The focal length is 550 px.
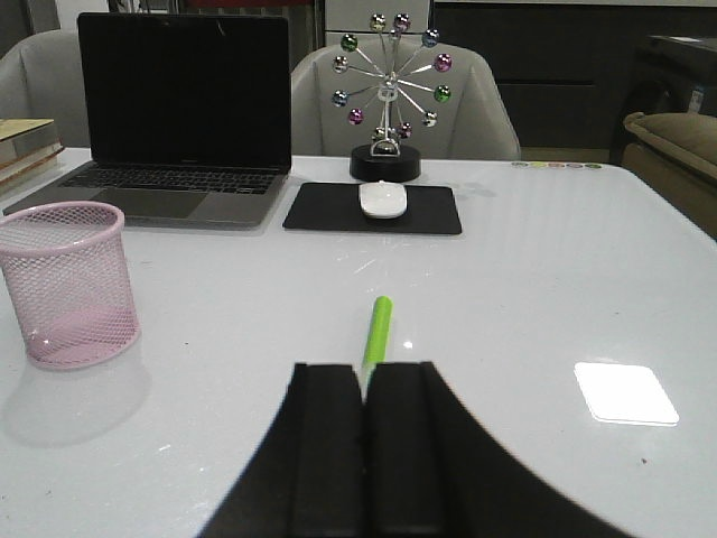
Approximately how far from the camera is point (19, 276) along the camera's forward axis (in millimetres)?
367

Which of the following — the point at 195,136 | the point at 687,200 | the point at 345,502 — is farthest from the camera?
the point at 687,200

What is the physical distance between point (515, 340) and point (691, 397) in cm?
12.3

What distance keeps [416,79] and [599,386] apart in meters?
0.751

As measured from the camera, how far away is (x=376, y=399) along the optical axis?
0.103m

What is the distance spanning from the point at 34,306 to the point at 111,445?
114 millimetres

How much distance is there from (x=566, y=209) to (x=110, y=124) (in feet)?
2.125

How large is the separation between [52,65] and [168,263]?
0.842 meters

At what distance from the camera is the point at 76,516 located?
0.297 metres

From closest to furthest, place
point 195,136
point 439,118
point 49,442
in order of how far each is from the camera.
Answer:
point 49,442 → point 195,136 → point 439,118

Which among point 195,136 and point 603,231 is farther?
point 195,136

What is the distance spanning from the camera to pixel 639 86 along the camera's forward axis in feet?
6.602

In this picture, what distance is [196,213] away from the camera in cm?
65.0

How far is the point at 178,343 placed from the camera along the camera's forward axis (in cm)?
43.5

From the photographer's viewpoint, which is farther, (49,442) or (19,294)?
(19,294)

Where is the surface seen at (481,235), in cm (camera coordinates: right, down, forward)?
(14.2, -2.3, 62.3)

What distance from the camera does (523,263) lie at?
0.562 meters

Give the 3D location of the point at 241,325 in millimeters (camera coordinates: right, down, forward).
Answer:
(-94, 58, 458)

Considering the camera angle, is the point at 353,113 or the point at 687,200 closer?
the point at 353,113

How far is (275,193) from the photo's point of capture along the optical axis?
713 mm

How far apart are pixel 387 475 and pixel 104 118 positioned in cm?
84.7

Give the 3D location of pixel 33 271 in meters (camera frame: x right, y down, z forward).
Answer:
(-0.212, 0.010, 0.366)

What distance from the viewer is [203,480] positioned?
319 millimetres
